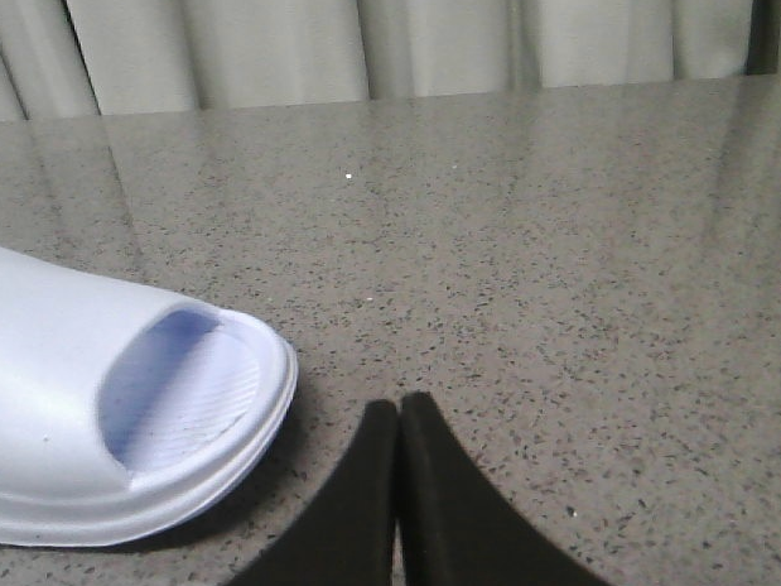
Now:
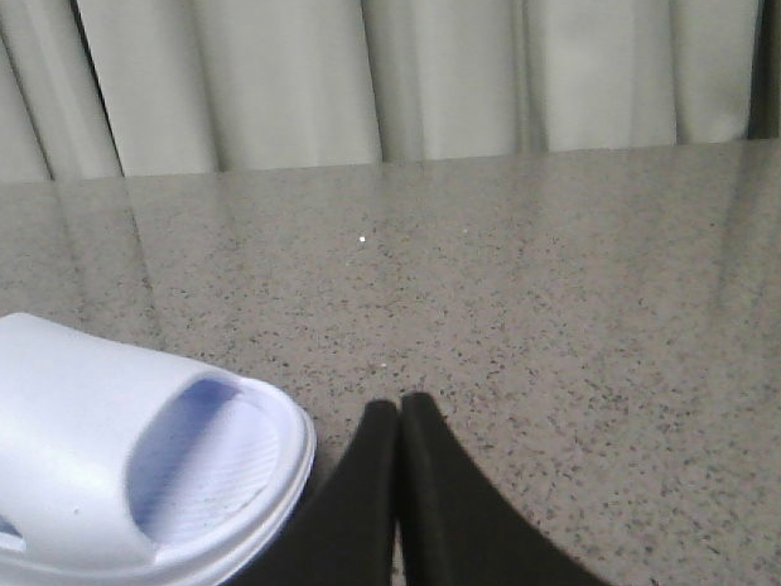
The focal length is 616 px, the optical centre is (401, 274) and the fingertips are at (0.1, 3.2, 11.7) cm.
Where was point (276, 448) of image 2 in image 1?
[257, 378]
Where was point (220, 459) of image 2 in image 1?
[199, 389]
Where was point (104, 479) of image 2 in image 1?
[74, 408]
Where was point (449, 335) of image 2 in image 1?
[437, 269]
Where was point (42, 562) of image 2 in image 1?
[12, 490]
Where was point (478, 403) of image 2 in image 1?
[466, 334]
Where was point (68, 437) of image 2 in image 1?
[37, 367]
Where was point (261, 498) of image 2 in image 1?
[240, 425]
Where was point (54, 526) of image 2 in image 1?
[24, 454]
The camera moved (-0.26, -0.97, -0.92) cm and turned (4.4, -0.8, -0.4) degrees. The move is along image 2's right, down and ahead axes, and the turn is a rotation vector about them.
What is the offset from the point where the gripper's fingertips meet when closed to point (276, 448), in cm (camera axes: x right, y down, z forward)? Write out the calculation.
Same point in image 1: (257, 378)
Lens distortion: small
Corrected for the turn = (257, 378) rotated by (-4.4, 0.8, 0.4) degrees = (263, 426)
Disparity in y = 426 - 448 = -22 px
Pixels from centre = 426 - 274 = 152 px
Depth = (focal length * move down - pixels from centre * move ahead) / disparity = (616 * (-0.97) - 152 * (-0.92)) / (-22) = (-597.52 - (-139.84)) / (-22) = -457.68 / (-22) = 20.8 cm
Right of the camera = (x - centre x) * depth / focal length = (276 - 401) * 20.8 / 616 = -4.2 cm
Down from the camera = (y - centre y) * depth / focal length = (448 - 274) * 20.8 / 616 = 5.9 cm
Offset = (right, down, depth) - fingertips = (-4.2, 5.9, 20.8) - (0.1, 3.2, 11.7) = (-4.3, 2.7, 9.1) cm
Between the fingers? no
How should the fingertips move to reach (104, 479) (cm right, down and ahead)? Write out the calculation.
Same point in image 1: (74, 408)
Lens distortion: small
Corrected for the turn = (74, 408) rotated by (-4.4, 0.8, 0.4) degrees = (78, 455)
Disparity in x = 78 - 104 = -26 px
Pixels from centre = 78 - 401 = -323 px
Depth = (focal length * move right - pixels from centre * move ahead) / disparity = (616 * (-0.26) - (-323) * (-0.92)) / (-26) = (-160.16 - 297.16) / (-26) = -457.32 / (-26) = 17.6 cm
Right of the camera = (x - centre x) * depth / focal length = (104 - 401) * 17.6 / 616 = -8.5 cm
Down from the camera = (y - centre y) * depth / focal length = (479 - 274) * 17.6 / 616 = 5.9 cm
Offset = (right, down, depth) - fingertips = (-8.5, 5.9, 17.6) - (0.1, 3.2, 11.7) = (-8.6, 2.7, 5.9) cm
Between the fingers? no
